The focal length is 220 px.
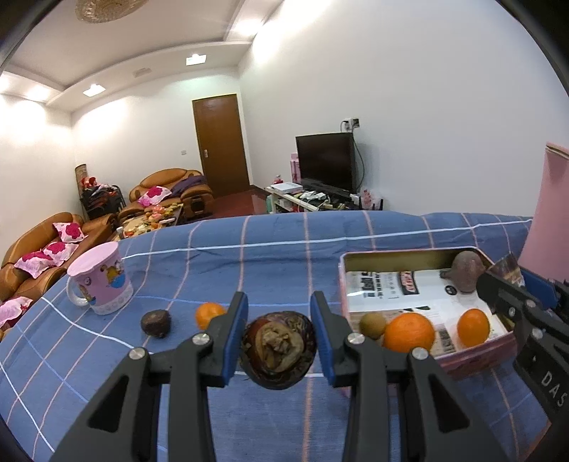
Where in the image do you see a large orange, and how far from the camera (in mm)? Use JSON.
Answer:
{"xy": [409, 332], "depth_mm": 140}

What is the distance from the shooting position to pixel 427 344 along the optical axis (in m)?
0.131

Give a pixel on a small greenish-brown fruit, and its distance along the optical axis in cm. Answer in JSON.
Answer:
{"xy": [372, 325], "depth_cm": 17.4}

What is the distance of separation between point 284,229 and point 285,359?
232 mm

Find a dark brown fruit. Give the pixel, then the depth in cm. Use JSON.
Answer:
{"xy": [155, 322], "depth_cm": 20.0}

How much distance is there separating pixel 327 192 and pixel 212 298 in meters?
1.614

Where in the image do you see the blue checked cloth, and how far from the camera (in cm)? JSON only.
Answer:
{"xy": [249, 263], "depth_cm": 29.7}

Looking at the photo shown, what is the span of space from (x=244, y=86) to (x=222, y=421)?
4520mm

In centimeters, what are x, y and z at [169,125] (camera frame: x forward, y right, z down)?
(335.7, -206.3, -224.5)

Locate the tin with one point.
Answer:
(477, 359)

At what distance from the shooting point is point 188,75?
3101 millimetres

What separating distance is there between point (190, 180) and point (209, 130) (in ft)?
4.033

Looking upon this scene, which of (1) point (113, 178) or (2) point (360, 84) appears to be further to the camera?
(1) point (113, 178)

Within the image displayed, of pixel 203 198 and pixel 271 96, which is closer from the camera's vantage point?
pixel 271 96

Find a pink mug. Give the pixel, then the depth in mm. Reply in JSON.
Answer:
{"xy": [101, 281], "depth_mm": 232}

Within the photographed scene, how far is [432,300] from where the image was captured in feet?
0.669

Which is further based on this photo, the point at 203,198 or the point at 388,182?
the point at 203,198

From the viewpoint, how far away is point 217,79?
335.5 cm

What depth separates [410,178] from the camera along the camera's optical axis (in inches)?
44.43

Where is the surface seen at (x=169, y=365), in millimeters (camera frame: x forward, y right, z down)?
(65, -40, 46)

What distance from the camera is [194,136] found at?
11.915 ft

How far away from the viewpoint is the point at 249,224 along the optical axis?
0.326 m

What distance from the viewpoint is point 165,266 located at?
326mm
